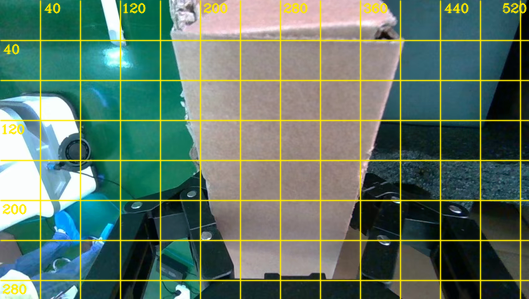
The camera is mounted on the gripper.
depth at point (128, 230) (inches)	3.9
